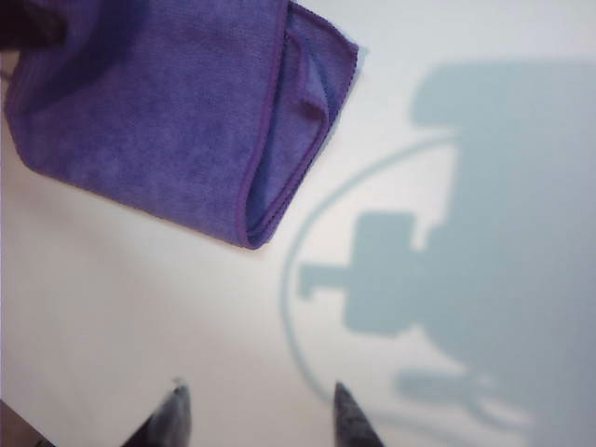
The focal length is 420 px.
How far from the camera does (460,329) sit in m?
0.219

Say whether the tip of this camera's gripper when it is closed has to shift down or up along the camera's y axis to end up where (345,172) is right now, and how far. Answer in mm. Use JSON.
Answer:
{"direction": "up", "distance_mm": 64}

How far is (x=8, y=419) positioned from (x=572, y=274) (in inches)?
15.10

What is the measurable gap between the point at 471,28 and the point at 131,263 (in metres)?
0.233

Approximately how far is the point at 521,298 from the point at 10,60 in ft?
1.102

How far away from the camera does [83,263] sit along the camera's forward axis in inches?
10.98

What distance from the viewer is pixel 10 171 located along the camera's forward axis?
0.288 meters

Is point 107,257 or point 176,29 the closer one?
point 176,29

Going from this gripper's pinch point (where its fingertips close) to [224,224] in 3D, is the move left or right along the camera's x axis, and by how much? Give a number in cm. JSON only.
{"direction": "left", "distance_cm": 3.4}

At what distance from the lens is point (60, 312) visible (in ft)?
0.944

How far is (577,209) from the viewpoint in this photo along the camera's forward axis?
199mm

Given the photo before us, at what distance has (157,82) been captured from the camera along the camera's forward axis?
0.789 ft

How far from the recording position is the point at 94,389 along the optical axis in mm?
285

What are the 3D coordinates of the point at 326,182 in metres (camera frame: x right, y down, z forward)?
(0.013, -0.022, 0.231)

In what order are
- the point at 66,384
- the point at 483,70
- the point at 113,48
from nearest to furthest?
the point at 483,70, the point at 113,48, the point at 66,384

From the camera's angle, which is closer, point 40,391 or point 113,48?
point 113,48

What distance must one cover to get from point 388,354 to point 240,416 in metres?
0.099

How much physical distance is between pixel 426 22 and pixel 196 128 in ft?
0.434

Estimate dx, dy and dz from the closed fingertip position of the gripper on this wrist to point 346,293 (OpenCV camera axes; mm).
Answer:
(33, 2, 138)

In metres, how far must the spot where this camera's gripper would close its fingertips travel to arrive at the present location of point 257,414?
0.177

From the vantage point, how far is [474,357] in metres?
0.219

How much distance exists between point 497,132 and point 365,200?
71mm

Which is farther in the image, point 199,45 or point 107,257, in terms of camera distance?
point 107,257

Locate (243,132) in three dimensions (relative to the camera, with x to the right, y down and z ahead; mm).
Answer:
(-33, -49, 232)

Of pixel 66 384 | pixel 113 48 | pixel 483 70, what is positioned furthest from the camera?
pixel 66 384

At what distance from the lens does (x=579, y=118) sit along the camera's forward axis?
19.6cm

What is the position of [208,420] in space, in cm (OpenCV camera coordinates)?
(-5.9, 12.2, 26.2)
